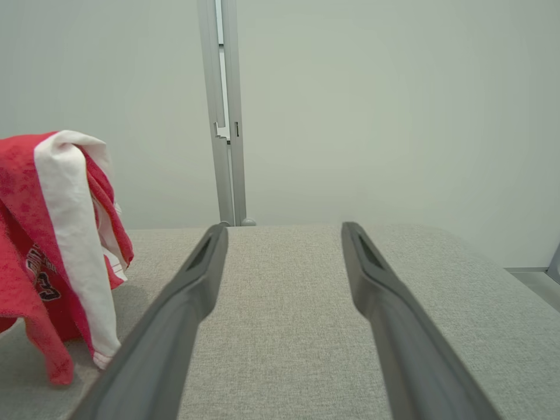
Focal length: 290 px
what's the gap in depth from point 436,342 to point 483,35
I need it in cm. around 57.0 centimeters
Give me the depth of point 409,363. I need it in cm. around 6.0 centimeters
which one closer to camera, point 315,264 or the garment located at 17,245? the garment located at 17,245
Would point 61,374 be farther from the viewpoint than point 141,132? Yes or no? no
